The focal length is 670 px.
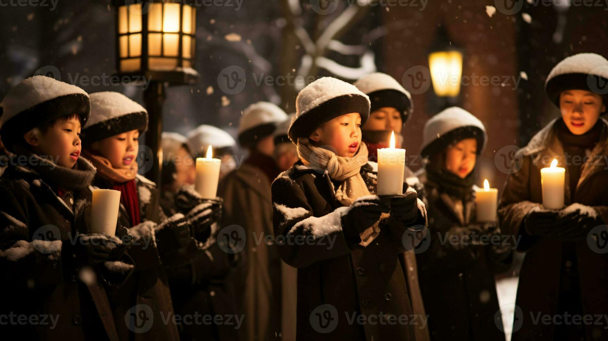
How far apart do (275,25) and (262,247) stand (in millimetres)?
11421

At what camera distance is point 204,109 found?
17219 mm

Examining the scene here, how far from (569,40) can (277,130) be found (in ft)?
19.0

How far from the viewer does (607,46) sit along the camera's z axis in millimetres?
7160

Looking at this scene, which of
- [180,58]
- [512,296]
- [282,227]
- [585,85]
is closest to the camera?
[282,227]

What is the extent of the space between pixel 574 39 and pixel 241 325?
6.76 meters

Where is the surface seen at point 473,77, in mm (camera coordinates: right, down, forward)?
(4039, -2218, 15812)

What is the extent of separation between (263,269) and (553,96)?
9.78 ft

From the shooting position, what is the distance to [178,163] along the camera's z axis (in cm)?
712

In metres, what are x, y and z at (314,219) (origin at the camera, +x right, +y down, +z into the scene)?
(0.05, 0.24, 3.23)

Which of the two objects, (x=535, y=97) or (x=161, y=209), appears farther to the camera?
(x=535, y=97)

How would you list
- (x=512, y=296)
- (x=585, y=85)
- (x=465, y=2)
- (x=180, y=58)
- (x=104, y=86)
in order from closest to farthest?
(x=585, y=85) → (x=180, y=58) → (x=512, y=296) → (x=104, y=86) → (x=465, y=2)

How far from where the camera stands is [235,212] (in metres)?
6.37

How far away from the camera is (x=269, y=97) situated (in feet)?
53.9

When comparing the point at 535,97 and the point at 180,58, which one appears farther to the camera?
the point at 535,97

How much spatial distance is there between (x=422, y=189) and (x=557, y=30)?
8.56 metres

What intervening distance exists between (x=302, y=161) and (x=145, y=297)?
1415mm

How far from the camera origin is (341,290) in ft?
11.0

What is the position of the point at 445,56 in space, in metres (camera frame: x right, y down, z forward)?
(1.77, -1.43, 8.37)

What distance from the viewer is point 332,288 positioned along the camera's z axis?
132 inches

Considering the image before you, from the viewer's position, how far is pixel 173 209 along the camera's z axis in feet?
19.2

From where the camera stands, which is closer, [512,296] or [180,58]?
[180,58]

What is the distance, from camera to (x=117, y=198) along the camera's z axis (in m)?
3.26
